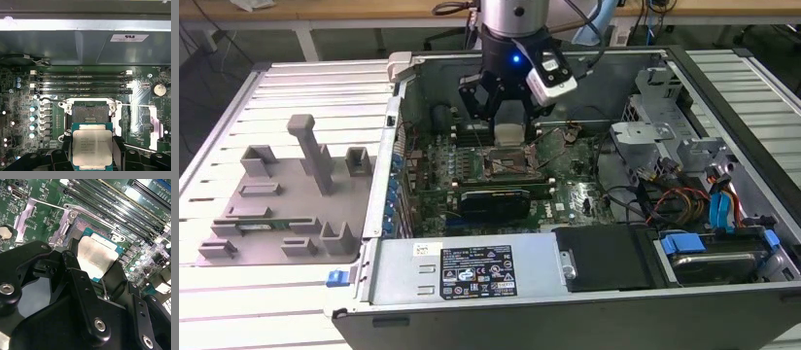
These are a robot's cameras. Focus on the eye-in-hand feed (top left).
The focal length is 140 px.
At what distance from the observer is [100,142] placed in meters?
0.152

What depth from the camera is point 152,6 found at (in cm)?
8.5

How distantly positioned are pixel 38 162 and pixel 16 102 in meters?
0.155

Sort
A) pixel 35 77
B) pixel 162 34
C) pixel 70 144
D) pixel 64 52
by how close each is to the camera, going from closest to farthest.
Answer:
1. pixel 162 34
2. pixel 70 144
3. pixel 64 52
4. pixel 35 77

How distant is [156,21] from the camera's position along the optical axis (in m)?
0.086

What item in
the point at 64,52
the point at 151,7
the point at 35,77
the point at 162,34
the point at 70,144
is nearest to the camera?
the point at 151,7

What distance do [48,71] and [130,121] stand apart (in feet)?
0.518

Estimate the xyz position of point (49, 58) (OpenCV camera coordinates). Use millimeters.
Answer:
(-52, -38, 202)

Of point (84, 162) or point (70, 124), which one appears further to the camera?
point (70, 124)

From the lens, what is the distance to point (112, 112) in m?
0.226

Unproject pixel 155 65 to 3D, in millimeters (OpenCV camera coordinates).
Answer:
(117, -33, 235)

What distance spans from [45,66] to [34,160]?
162mm

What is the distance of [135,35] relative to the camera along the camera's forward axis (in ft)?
0.396

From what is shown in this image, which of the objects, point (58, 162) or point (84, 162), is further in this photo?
point (84, 162)

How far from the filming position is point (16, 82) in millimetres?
231

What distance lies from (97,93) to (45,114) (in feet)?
0.295

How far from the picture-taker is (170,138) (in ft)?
0.756

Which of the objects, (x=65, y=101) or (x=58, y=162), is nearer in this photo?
(x=58, y=162)

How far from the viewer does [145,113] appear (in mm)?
233

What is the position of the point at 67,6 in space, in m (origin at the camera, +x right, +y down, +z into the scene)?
(-0.011, -0.047, 0.084)

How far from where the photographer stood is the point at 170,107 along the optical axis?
0.768 feet

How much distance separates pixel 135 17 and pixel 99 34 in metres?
0.036

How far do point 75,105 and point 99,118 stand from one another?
44 millimetres
